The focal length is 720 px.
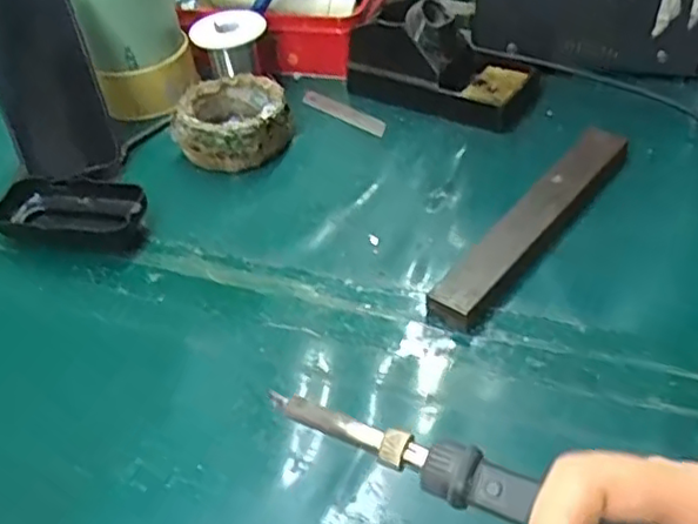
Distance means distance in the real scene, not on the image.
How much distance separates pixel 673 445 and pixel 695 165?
9.85 inches

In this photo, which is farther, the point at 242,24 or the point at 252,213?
the point at 242,24

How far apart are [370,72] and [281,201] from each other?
15.3 centimetres

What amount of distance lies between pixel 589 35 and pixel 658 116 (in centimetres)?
9.7

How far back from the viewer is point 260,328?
441 mm

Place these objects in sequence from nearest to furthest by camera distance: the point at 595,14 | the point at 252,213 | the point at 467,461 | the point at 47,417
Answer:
1. the point at 467,461
2. the point at 47,417
3. the point at 252,213
4. the point at 595,14

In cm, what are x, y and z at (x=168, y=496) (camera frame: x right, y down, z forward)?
(-9.0, 11.8, 36.2)

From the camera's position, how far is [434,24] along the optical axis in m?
0.565

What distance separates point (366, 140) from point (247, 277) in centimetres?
17.1

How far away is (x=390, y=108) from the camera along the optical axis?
23.70 inches

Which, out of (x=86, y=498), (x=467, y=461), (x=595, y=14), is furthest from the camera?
(x=595, y=14)

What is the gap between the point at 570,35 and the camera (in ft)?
1.976

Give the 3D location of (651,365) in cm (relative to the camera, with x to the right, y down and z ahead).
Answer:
(16.4, 5.6, 39.2)

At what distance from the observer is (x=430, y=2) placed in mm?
563

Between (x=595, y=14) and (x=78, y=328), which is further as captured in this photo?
(x=595, y=14)

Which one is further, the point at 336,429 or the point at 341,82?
the point at 341,82

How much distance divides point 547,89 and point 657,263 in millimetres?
179

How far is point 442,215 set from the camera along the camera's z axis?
50.2 cm

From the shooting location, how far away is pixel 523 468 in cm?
36.2

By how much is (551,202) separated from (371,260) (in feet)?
0.418

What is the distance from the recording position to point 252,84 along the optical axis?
0.584 m

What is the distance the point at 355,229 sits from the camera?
0.496m

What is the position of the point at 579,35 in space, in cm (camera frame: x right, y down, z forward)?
(19.2, -18.8, 59.9)
